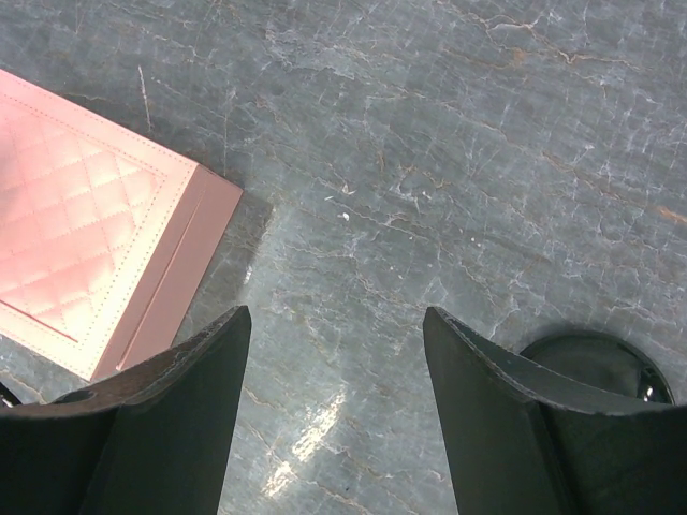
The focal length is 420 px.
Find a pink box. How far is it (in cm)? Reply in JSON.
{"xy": [113, 220], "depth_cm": 29.9}
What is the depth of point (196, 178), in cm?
30.6
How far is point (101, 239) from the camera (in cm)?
30.0
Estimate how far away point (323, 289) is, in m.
0.39
